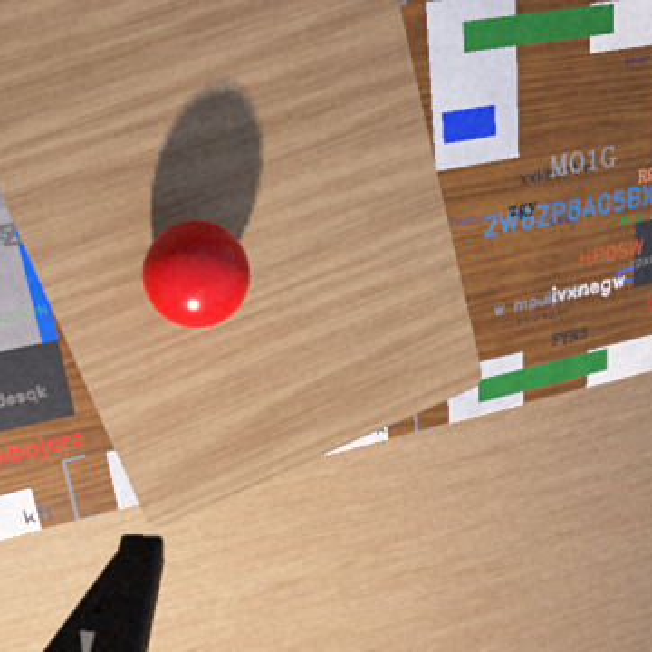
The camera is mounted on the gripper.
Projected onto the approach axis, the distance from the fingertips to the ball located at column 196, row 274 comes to 27.4 cm.
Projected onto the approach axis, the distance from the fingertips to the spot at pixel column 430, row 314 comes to 37.9 cm.
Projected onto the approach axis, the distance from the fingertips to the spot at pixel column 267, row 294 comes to 34.8 cm.
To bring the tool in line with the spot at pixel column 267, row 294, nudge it left.
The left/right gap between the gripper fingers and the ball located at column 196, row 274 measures 7.2 cm left.
